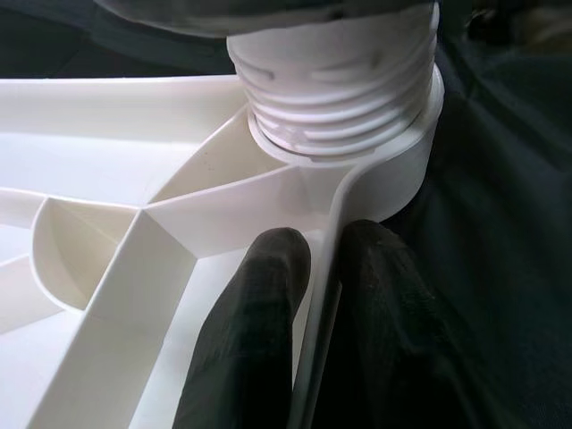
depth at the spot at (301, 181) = 11 centimetres
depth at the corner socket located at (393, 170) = 10 centimetres
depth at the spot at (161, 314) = 13 centimetres
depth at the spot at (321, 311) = 8 centimetres
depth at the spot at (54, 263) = 12 centimetres
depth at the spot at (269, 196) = 11 centimetres
